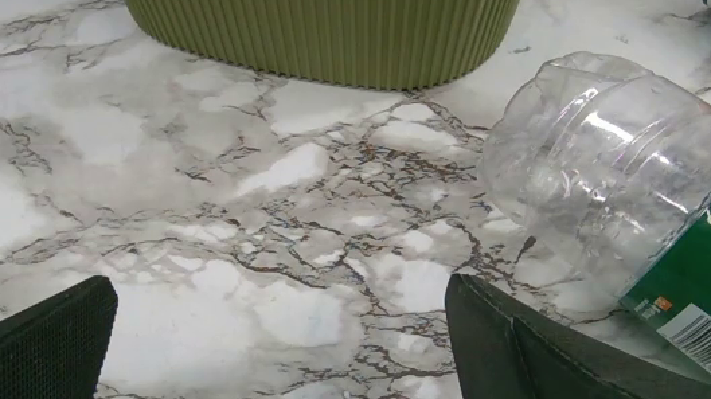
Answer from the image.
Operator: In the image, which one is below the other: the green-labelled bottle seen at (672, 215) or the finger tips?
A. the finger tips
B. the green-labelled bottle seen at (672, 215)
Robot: A
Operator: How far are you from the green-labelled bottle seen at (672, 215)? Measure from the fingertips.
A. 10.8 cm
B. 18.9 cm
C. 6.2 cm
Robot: A
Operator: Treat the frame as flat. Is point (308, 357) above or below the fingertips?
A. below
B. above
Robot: A
